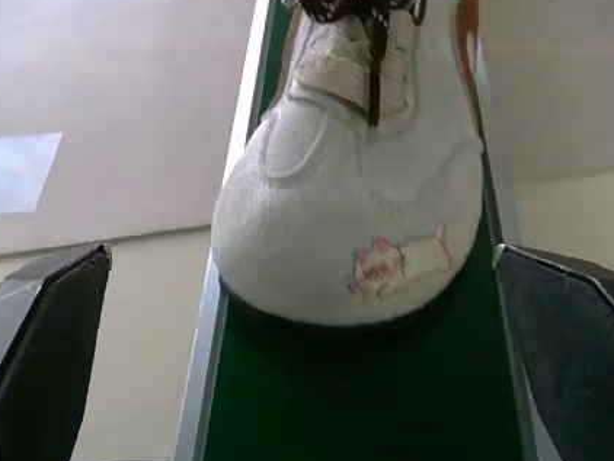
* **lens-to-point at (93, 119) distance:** 31.4cm
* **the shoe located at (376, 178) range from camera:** 14.0cm
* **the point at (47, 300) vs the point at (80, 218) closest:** the point at (47, 300)
